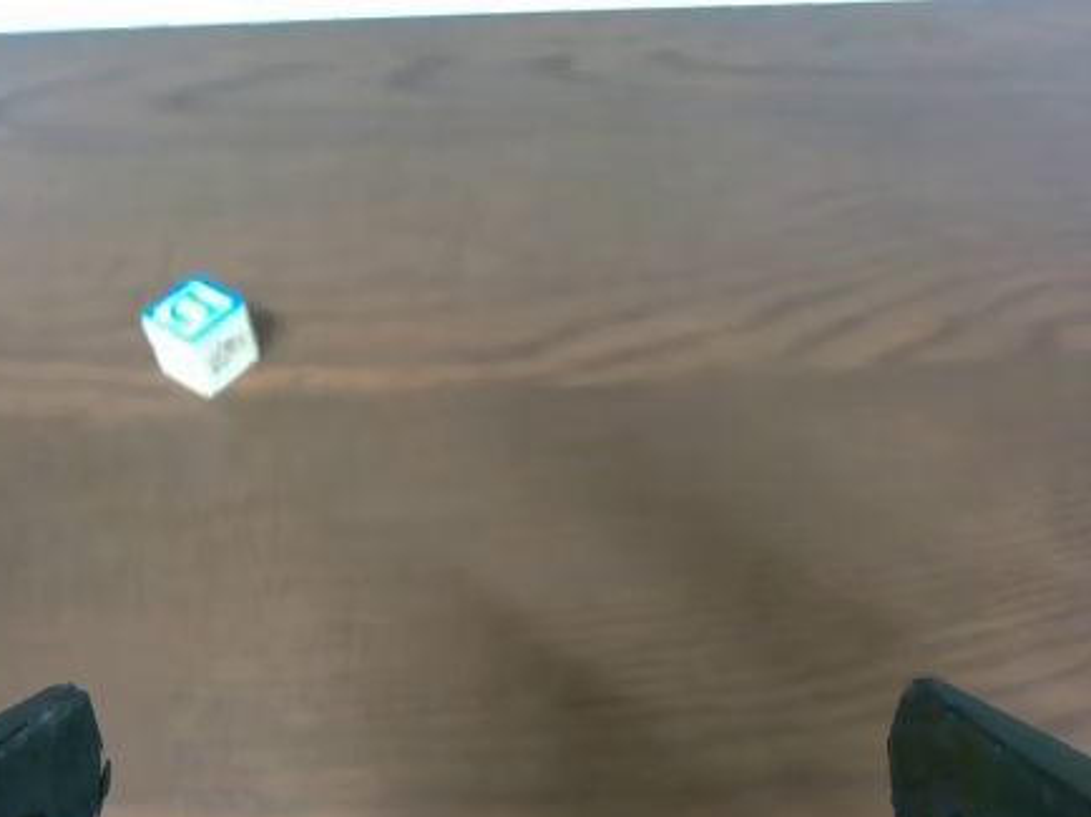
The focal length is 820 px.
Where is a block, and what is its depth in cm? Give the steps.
Pixel: (197, 323)
Endpoints: (169, 291), (236, 376)
Span in the image = sqrt((236 - 169)^2 + (376 - 291)^2) = 108 px
Physical span ≈ 4.2 cm
Depth = focal length * physical span / span in the image = 820 * 4.2 / 108 = 31.9 cm
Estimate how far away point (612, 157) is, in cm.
44.0
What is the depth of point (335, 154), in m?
0.440
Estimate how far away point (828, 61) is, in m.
0.509
